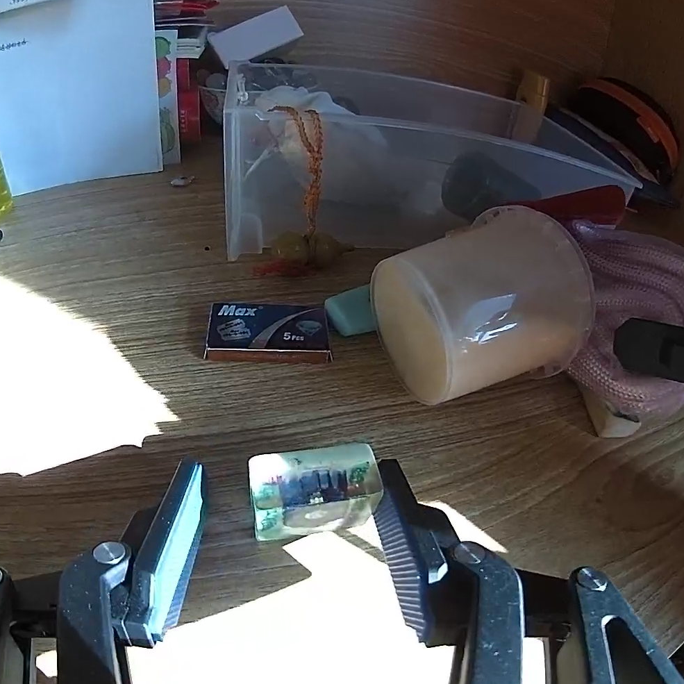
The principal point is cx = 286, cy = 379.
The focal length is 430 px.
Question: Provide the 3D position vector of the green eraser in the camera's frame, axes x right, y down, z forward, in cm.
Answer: (2.4, -2.2, 17.3)

